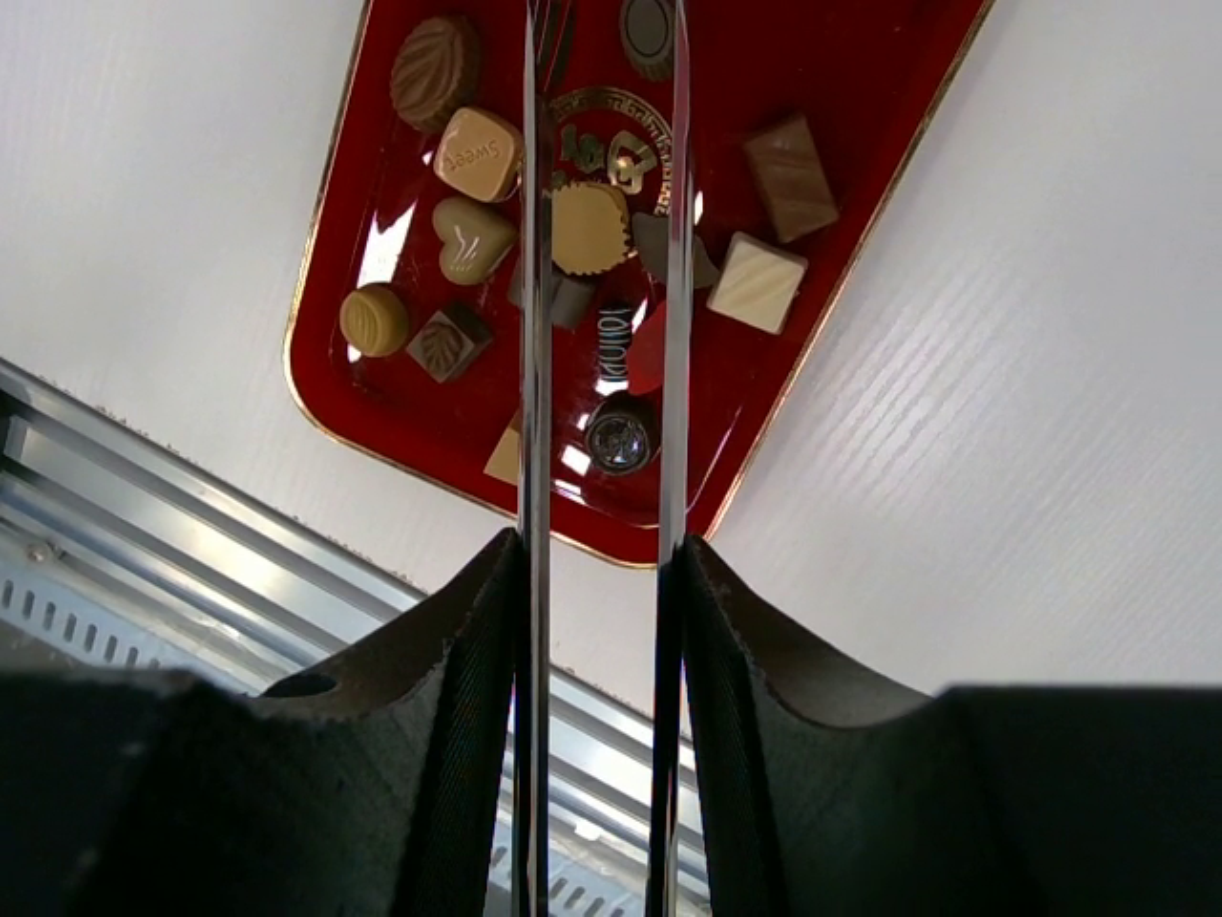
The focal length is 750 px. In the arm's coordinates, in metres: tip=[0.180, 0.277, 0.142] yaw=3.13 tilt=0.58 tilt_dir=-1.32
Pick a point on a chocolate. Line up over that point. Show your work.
Chocolate: at (791, 182)
Where the gripper would land: (664, 402)
Error right in the image ≈ 0.037 m
Error up in the image ≈ 0.072 m
Image right, in the arm's axes = (cos(yaw), sin(yaw)) = (cos(3.13), sin(3.13)) = (-1.000, 0.012)
Image up, in the arm's axes = (-sin(yaw), cos(yaw)) = (-0.012, -1.000)
Move = error right × image right + error up × image up = 0.037 × (-1.000, 0.012) + 0.072 × (-0.012, -1.000) = (-0.038, -0.072) m
Target = tip + move = (0.180, 0.277) + (-0.038, -0.072) = (0.142, 0.205) m
Distance to move = √((-0.038)² + (-0.072)²) = 0.081 m
Lined up to begin with (within 0.02 m)? 0.081 ≥ 0.02, so no
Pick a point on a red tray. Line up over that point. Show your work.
Red tray: at (863, 67)
Where the gripper would land: (664, 402)
Error right in the image ≈ 0.057 m
Error up in the image ≈ 0.106 m
Image right, in the arm's axes = (cos(yaw), sin(yaw)) = (cos(3.13), sin(3.13)) = (-1.000, 0.012)
Image up, in the arm's axes = (-sin(yaw), cos(yaw)) = (-0.012, -1.000)
Move = error right × image right + error up × image up = 0.057 × (-1.000, 0.012) + 0.106 × (-0.012, -1.000) = (-0.058, -0.105) m
Target = tip + move = (0.180, 0.277) + (-0.058, -0.105) = (0.122, 0.172) m
Distance to move = √((-0.058)² + (-0.105)²) = 0.120 m
Lined up to begin with (within 0.02 m)? 0.120 ≥ 0.02, so no
